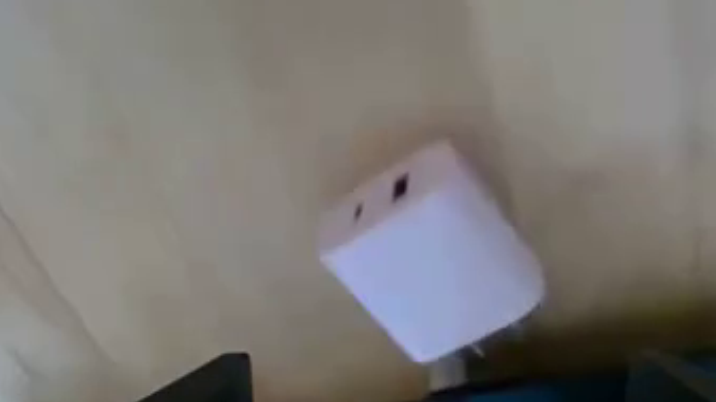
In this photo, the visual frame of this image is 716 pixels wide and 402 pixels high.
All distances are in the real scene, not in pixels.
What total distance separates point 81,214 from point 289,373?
84 millimetres

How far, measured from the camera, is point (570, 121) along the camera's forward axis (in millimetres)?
178

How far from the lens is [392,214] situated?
16.7cm

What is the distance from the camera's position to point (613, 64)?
169mm

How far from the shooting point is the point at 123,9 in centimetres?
17.4

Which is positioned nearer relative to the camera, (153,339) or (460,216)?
(460,216)

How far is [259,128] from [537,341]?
0.110 m

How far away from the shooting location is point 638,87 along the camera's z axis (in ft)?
0.562

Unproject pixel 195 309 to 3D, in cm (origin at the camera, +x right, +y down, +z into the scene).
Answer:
(-5.2, 3.6, 22.2)

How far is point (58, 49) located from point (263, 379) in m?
0.122

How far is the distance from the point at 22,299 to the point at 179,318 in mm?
52

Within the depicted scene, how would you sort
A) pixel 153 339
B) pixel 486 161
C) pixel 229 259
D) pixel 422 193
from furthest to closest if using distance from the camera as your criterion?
pixel 153 339 > pixel 229 259 > pixel 486 161 > pixel 422 193

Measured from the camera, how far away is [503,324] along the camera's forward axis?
179 millimetres

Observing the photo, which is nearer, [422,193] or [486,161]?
[422,193]

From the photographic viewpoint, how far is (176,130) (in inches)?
7.47

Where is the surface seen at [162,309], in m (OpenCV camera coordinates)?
(-0.064, 0.036, 0.224)

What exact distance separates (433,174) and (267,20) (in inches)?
2.16

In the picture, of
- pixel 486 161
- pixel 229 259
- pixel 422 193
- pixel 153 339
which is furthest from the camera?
pixel 153 339

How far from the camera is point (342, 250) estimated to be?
173mm

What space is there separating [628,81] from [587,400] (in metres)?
0.090

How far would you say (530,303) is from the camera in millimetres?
178

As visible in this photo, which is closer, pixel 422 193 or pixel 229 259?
pixel 422 193

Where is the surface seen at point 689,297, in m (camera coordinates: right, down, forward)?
(0.100, 0.029, 0.202)
